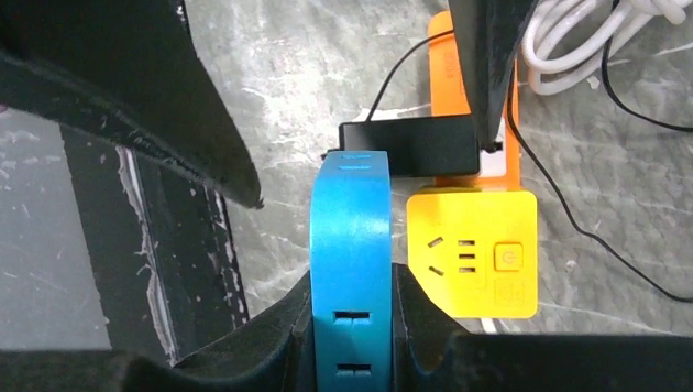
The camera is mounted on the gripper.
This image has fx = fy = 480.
**Question:** Point (406, 272) is less than 20 centimetres from camera, true?
a) No
b) Yes
**Answer:** b) Yes

**Question:** Compute the norm of the vector from point (326, 147) to point (367, 145).
a) 8.8 centimetres
b) 2.0 centimetres
c) 4.2 centimetres
d) 18.5 centimetres
**Answer:** a) 8.8 centimetres

**Question:** I need to know which is nearer the camera, point (246, 167) or point (590, 316).
a) point (246, 167)
b) point (590, 316)
**Answer:** a) point (246, 167)

**Question:** depth of point (326, 147)
a) 22.3 centimetres
b) 32.6 centimetres
**Answer:** b) 32.6 centimetres

**Question:** Distance between point (590, 316) and point (246, 167) please
a) 24.0 centimetres
b) 15.6 centimetres
**Answer:** a) 24.0 centimetres

